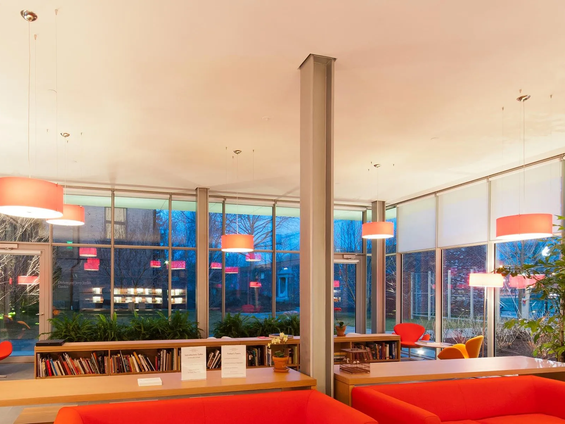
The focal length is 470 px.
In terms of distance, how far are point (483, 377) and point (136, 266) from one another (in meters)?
6.98

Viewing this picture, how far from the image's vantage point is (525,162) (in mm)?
8303

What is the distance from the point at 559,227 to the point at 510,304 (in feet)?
9.31

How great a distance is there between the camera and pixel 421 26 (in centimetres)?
380

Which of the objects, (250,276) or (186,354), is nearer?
(186,354)

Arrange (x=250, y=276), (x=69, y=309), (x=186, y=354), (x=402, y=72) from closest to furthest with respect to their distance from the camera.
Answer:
(x=186, y=354) < (x=402, y=72) < (x=69, y=309) < (x=250, y=276)

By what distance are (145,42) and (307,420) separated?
131 inches

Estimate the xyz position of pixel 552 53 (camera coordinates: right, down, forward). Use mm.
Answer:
(2286, -1358, 4395)

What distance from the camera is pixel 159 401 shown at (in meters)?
3.44

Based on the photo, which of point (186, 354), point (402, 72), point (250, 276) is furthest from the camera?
point (250, 276)

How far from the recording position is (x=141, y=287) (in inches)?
385

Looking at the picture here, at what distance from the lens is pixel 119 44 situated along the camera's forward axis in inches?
149

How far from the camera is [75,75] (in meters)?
4.29

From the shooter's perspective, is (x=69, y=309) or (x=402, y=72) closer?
(x=402, y=72)

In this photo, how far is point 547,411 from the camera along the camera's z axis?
4.83 meters

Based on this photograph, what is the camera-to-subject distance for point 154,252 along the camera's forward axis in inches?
393

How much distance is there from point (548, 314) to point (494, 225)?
8.21 feet

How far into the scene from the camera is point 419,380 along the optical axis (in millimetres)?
4639

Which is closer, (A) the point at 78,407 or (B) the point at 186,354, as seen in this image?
(A) the point at 78,407

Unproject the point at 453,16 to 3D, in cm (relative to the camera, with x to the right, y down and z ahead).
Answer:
(124, -144, 368)

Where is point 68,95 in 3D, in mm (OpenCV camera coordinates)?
(-2273, -1240, 4751)

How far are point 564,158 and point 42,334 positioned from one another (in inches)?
378

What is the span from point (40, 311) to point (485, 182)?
29.4ft
